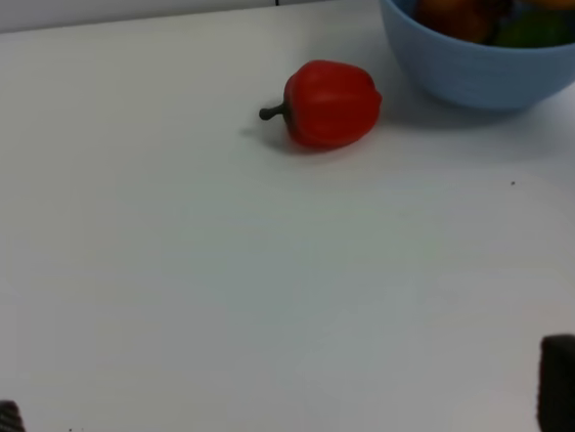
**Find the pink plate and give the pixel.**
I don't see the pink plate anywhere in the frame.

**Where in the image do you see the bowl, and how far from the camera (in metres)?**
(487, 75), 0.45 meters

